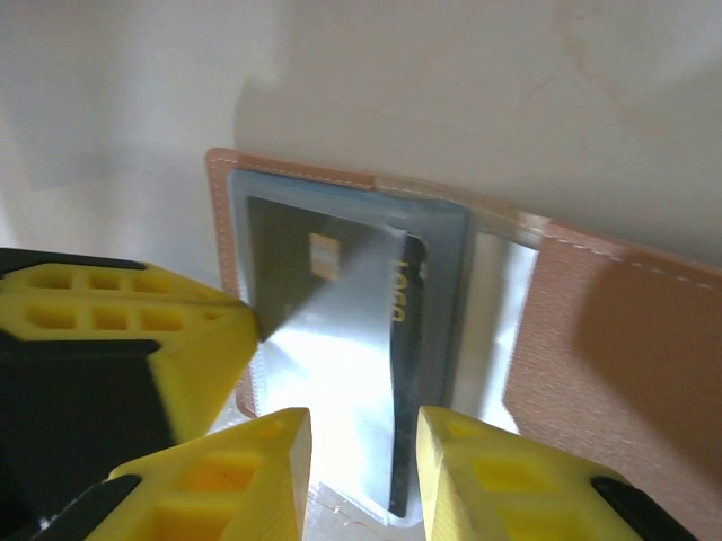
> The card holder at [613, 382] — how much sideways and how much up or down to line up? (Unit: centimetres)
right 5.0 and up 1.2
